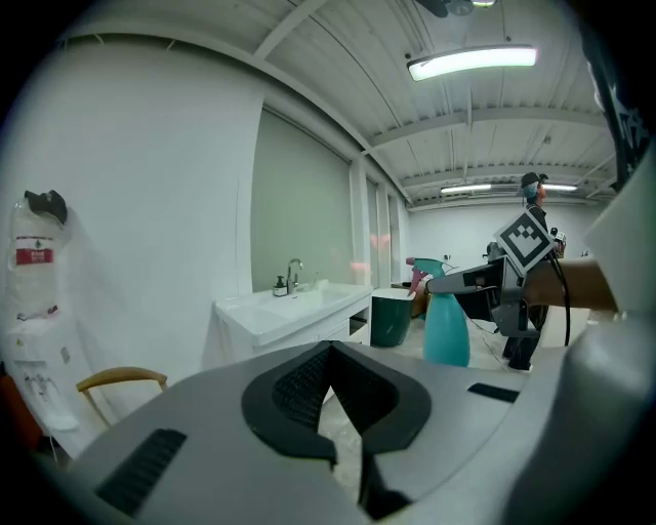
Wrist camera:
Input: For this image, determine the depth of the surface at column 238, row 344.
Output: About 58.2 centimeters from the camera.
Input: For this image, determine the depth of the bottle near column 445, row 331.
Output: About 19.2 centimeters from the camera.
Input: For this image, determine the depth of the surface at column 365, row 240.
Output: About 219.9 centimeters from the camera.
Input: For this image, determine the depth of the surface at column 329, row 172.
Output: About 184.7 centimeters from the camera.
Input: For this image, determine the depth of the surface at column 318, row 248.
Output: About 162.6 centimeters from the camera.
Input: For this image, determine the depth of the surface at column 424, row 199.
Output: About 428.0 centimeters from the camera.
